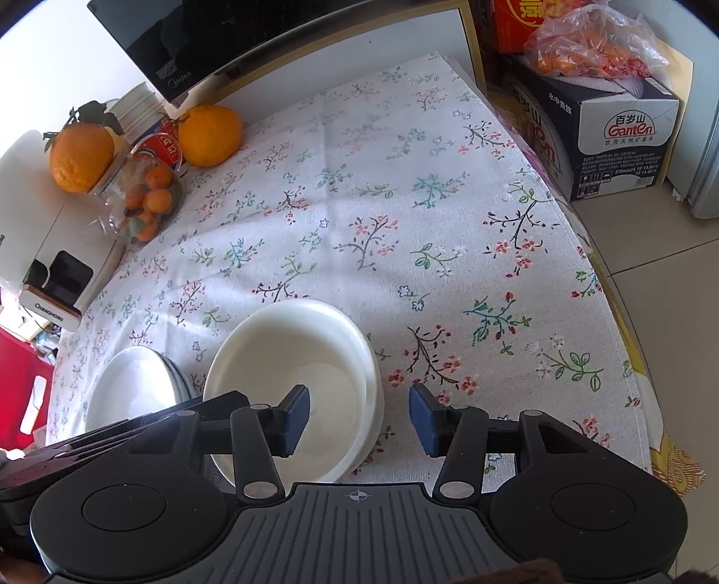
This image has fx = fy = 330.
- the surface at (x=360, y=29) depth estimate: 350 mm
- the surface at (x=282, y=149) depth estimate: 378 mm
- the surface at (x=451, y=103) depth estimate: 303 mm
